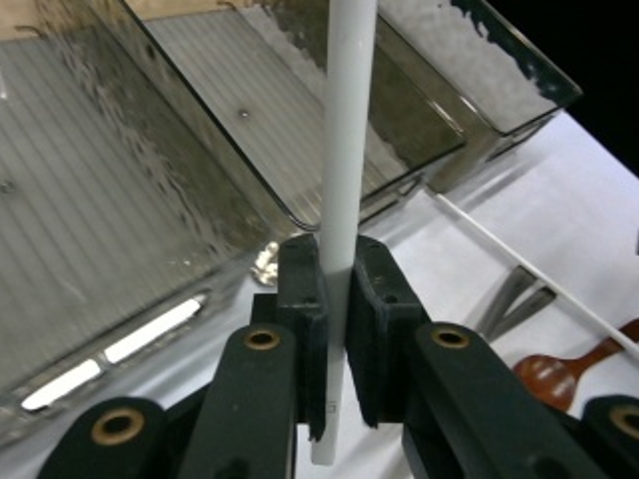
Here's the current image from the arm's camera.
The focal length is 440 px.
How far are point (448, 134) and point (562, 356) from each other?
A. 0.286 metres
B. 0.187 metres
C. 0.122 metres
B. 0.187 metres
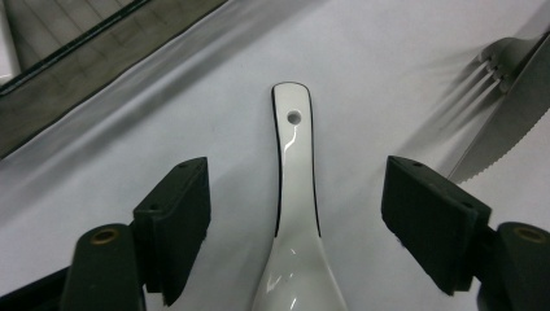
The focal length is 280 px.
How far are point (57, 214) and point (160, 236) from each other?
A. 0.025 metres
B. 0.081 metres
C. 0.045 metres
B. 0.081 metres
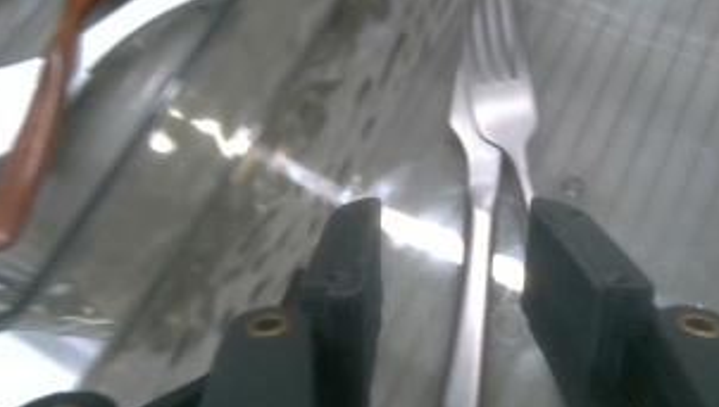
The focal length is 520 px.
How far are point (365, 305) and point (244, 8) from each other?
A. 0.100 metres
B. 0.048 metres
A. 0.100 metres
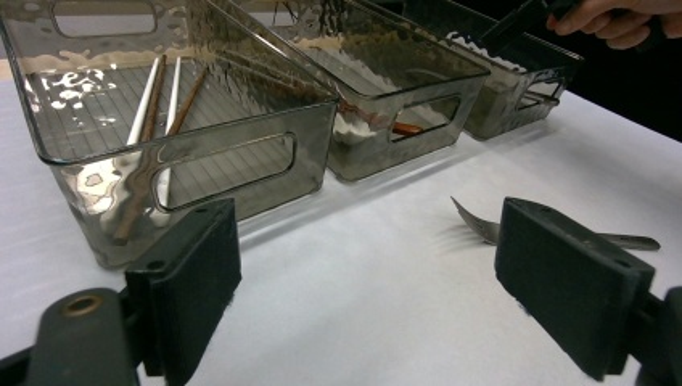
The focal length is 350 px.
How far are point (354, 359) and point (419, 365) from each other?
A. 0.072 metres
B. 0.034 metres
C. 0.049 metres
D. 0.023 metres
B. 0.034 metres
